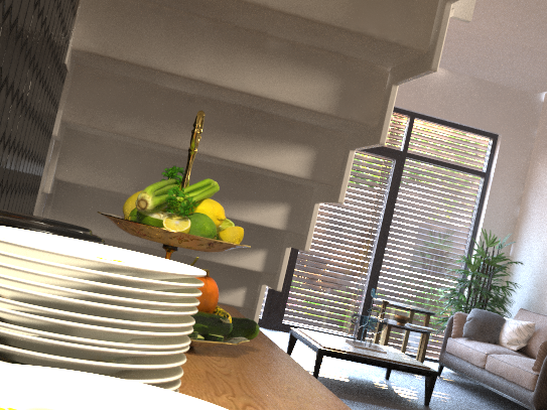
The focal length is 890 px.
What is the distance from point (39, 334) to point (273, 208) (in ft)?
7.85

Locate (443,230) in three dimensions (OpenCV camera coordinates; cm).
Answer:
(210, 31, 1094)

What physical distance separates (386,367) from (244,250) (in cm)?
424

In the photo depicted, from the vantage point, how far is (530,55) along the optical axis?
892 cm

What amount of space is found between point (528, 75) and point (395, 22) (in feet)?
26.2

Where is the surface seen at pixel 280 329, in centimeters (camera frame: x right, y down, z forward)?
(8, 147, 1050)

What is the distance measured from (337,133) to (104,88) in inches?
28.4

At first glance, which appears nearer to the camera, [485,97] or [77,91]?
[77,91]

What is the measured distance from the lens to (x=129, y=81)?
2658mm

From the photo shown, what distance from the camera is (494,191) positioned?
428 inches

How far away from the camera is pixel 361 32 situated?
7.16ft

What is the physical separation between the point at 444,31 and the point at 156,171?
1177 mm

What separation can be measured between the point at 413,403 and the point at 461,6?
5.56 m

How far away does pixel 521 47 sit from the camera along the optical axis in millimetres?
8692

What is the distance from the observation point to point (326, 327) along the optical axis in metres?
10.7

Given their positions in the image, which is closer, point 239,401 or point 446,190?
point 239,401

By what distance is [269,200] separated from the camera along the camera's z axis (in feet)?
9.98

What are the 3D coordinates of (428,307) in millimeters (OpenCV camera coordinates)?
(1910, 1265, 10918)

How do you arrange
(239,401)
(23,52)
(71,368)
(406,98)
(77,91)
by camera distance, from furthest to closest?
(406,98) → (77,91) → (23,52) → (239,401) → (71,368)

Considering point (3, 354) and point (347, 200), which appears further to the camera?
point (347, 200)

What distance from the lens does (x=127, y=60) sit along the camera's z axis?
2369 mm

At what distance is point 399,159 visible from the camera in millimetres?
10738

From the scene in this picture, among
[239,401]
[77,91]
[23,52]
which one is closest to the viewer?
[239,401]
